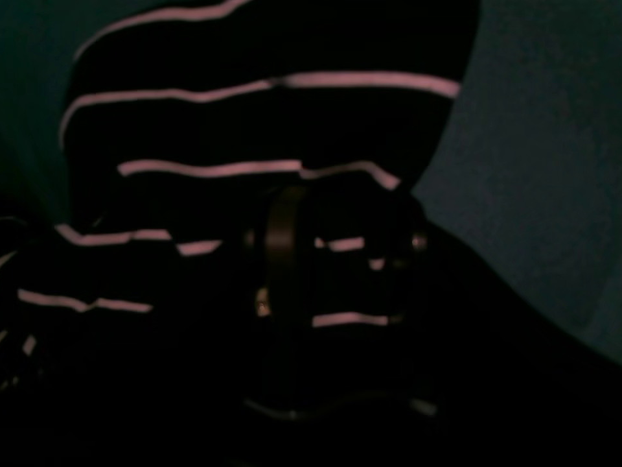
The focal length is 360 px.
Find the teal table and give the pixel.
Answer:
[610,163]

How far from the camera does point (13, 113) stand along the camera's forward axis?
20.1 cm

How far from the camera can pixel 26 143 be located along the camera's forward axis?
202 millimetres

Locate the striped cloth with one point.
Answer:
[267, 130]

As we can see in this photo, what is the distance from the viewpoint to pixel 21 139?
0.665 ft

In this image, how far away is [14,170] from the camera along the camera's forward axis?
0.21 meters
